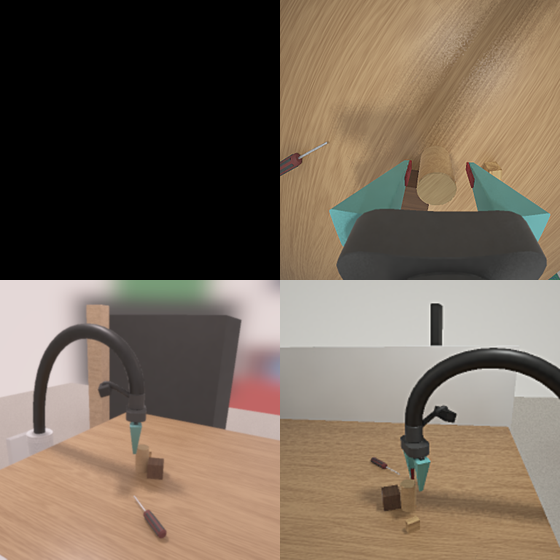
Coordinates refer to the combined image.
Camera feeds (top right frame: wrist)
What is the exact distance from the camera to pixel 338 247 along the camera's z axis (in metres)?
0.310

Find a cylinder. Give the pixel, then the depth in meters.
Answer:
[436, 177], 0.165 meters

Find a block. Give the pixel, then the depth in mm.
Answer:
[494,169], 212 mm

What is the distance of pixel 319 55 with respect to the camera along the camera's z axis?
20.5 centimetres

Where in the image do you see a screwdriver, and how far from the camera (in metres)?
(291, 162), 0.234 metres

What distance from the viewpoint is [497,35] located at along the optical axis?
185mm

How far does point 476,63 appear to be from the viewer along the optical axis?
19.8 cm

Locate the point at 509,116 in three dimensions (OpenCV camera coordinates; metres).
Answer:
(0.110, -0.030, 0.214)

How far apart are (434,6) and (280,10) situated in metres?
0.235

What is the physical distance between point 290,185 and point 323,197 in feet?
0.238

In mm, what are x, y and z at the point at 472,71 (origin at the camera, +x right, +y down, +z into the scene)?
(59, -79, 201)

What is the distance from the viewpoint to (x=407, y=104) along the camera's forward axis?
21.9 centimetres

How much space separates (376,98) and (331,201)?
18.4cm

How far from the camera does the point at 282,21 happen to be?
18.9cm

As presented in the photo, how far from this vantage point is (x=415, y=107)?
0.219 m

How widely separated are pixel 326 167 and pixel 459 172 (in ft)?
0.622

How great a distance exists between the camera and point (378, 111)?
22.3 cm
